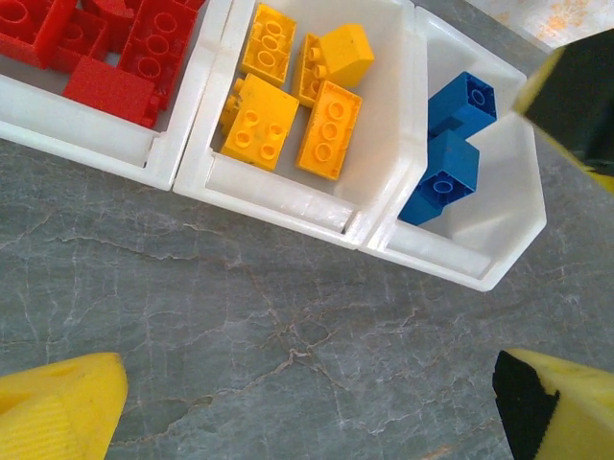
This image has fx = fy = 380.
Depth order question: does the spot at pixel x=147, y=431 come after the spot at pixel x=49, y=439 going away from the camera? True or false? True.
Depth order question: does the spot at pixel x=412, y=92 come after the spot at pixel x=158, y=414 going away from the camera? True or false? True.
Depth order question: does the spot at pixel x=600, y=336 come after the spot at pixel x=363, y=109 going away from the camera? True or false? True.
Find the distance between the spot at pixel x=265, y=351 and the camera. Answer in mm. 228 mm.
How far do you reckon the spot at pixel x=147, y=431 is from the spot at pixel x=600, y=336 in mm? 427 mm.
how far the spot at pixel x=49, y=439 from the spot at pixel x=265, y=351
Answer in mm. 163 mm.
